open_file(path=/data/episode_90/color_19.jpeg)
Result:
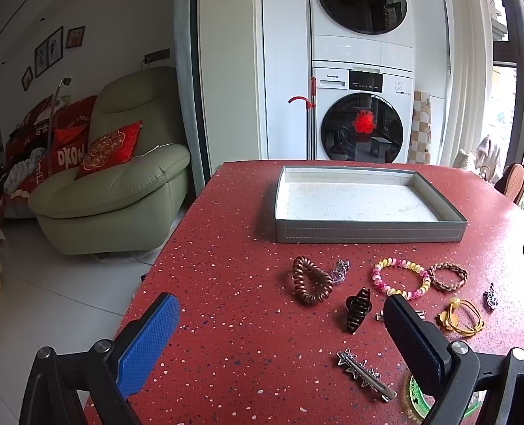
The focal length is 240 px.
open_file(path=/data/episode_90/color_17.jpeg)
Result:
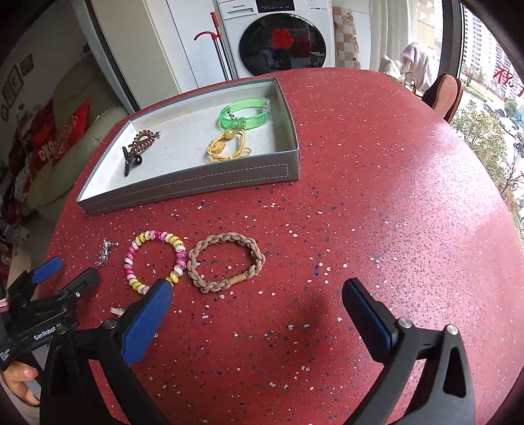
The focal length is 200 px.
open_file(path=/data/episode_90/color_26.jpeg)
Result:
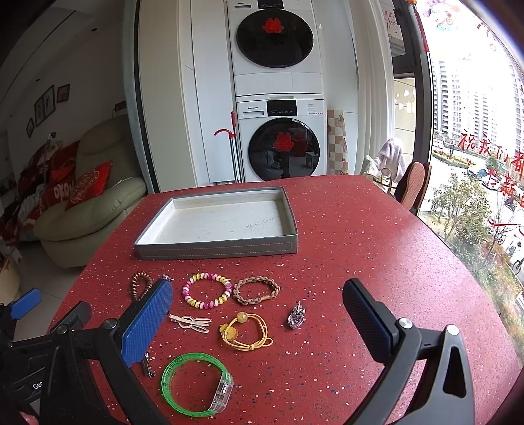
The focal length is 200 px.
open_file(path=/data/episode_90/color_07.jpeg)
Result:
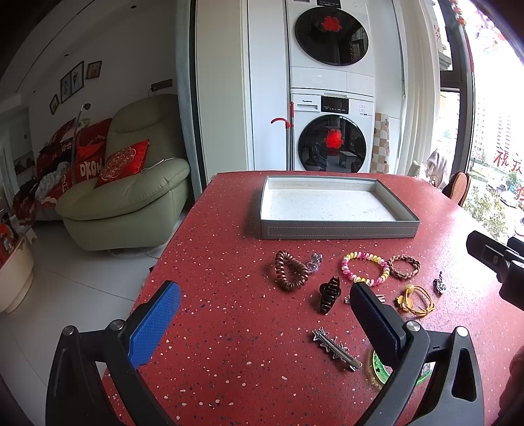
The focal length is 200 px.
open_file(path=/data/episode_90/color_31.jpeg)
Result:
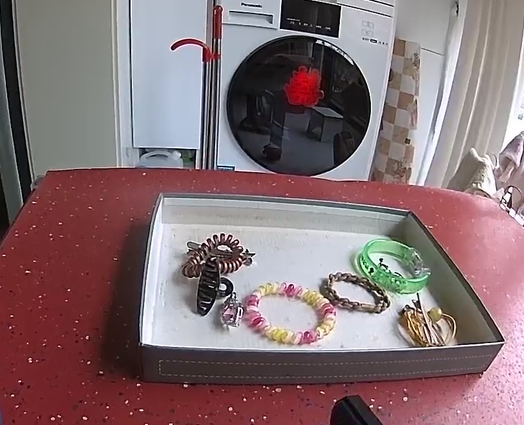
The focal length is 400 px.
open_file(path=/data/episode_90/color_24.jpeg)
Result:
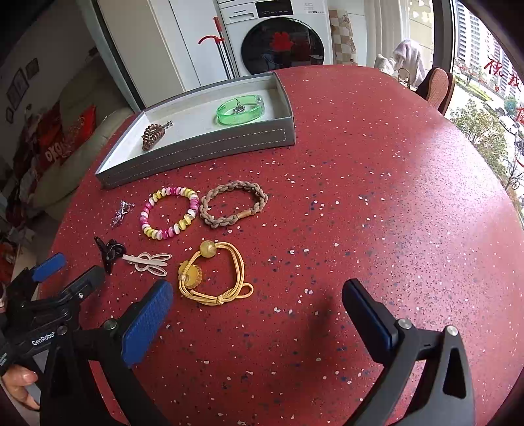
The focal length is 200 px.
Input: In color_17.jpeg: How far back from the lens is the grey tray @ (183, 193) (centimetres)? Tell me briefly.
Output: Its depth is about 19.5 cm.
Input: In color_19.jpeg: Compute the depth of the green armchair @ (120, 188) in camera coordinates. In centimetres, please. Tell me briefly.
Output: The camera is 89.0 cm from the green armchair @ (120, 188).
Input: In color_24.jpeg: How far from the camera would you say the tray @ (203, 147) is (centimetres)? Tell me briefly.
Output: Roughly 21.0 cm.
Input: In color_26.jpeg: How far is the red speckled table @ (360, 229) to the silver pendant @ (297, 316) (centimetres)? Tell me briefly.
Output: approx 23.6 cm
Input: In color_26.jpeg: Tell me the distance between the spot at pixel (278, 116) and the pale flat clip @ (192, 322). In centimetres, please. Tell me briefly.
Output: I'd say 128.8 cm.
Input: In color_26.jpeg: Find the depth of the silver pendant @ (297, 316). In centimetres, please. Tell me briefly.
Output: It's roughly 21.8 cm from the lens.
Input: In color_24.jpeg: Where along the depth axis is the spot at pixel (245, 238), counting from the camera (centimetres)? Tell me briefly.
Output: Somewhere near 16.0 cm.
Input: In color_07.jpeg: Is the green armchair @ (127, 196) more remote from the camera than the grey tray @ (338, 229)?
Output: Yes.
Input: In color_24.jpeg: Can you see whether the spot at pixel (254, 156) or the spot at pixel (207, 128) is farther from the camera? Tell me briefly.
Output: Probably the spot at pixel (207, 128).
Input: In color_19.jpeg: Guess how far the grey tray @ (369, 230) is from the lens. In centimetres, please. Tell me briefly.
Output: Looks like 29.3 cm.
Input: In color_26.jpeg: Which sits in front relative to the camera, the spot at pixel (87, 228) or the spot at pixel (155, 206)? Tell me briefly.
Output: Pretty sure it's the spot at pixel (155, 206).
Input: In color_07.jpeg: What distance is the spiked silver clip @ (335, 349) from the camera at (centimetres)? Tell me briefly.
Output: Roughly 15.9 cm.
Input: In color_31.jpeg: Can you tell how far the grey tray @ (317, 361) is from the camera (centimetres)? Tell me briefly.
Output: It's about 24.4 cm away.
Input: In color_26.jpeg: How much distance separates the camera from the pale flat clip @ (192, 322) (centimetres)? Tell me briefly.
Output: 22.1 cm or so.
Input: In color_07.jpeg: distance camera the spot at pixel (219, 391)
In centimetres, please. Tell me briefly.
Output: Close to 13.3 cm.
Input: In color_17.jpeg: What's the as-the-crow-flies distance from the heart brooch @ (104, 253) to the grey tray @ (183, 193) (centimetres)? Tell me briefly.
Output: It's about 11.3 cm.
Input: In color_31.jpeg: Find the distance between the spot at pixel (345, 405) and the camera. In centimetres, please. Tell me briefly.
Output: The spot at pixel (345, 405) sits about 9.4 cm away.
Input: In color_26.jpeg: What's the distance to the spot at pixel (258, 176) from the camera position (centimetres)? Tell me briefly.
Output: The spot at pixel (258, 176) sits about 141.3 cm away.
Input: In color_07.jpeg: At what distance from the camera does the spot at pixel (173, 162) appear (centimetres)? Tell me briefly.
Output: Somewhere near 101.2 cm.
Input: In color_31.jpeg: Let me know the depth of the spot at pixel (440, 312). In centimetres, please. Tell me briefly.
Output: Depth: 32.9 cm.
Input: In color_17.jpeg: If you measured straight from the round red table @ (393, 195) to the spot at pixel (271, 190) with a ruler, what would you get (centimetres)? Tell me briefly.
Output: Around 11.8 cm, point to point.
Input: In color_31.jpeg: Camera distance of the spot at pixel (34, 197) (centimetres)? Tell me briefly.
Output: I'd estimate 43.9 cm.
